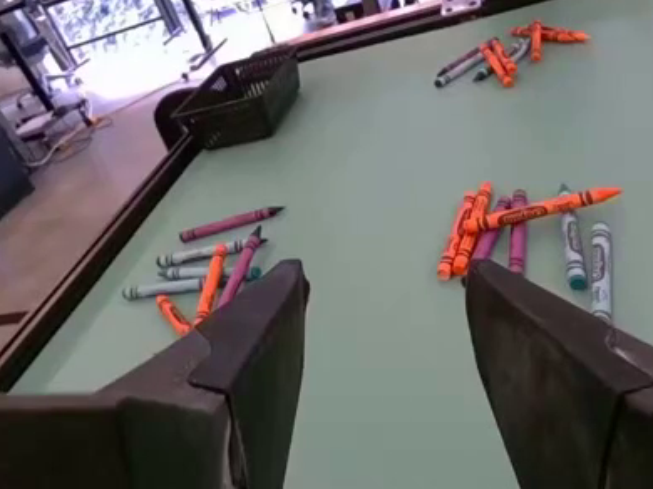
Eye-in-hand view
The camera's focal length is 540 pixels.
fingertip-to-orange-red crayon located at [573, 201] lateral offset = 129 mm right
lens-to-orange-red crayon located at [573, 201] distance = 317 mm
gripper tip distance to the orange crayon located at [473, 215] = 249 mm
